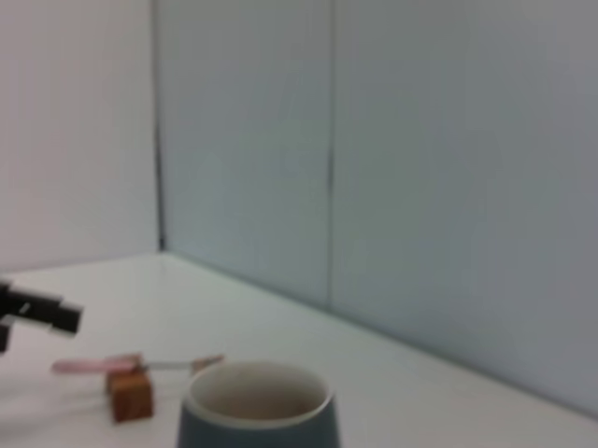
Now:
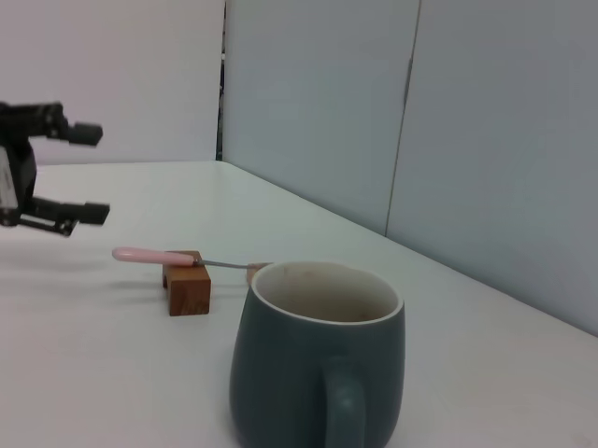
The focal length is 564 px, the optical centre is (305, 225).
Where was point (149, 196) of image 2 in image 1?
[90, 296]
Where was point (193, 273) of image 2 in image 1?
[135, 380]
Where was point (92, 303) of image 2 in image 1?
[34, 422]
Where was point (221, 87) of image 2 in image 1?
[158, 179]
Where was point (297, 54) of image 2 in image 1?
[227, 145]
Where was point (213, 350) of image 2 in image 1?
out of view
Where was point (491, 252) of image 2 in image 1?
[425, 319]
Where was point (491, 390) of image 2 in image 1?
out of view
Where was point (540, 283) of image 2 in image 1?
[471, 345]
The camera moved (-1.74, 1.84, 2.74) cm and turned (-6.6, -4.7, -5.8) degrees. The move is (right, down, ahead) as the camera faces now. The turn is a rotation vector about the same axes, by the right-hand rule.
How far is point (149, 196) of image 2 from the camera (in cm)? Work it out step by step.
In image 1: (90, 296)
Lens distortion: small
Corrected for the turn = (90, 296) rotated by (6.6, 4.7, 5.8) degrees = (140, 211)
Disparity in y = 211 - 196 = 15 px
Pixels from centre = 211 - 225 = -14 px
Depth = (focal length * move down - pixels from centre * move ahead) / disparity = (564 * 1.84 - (-14) * 2.74) / 15 = (1037.76 - (-38.36)) / 15 = 1076.12 / 15 = 71.7 cm
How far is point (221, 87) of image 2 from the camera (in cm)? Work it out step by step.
In image 1: (158, 179)
Lens distortion: small
Corrected for the turn = (158, 179) rotated by (6.6, 4.7, 5.8) degrees = (213, 102)
Disparity in y = 102 - 87 = 15 px
Pixels from centre = 102 - 225 = -123 px
Depth = (focal length * move down - pixels from centre * move ahead) / disparity = (564 * 1.84 - (-123) * 2.74) / 15 = (1037.76 - (-337.02)) / 15 = 1374.78 / 15 = 91.7 cm
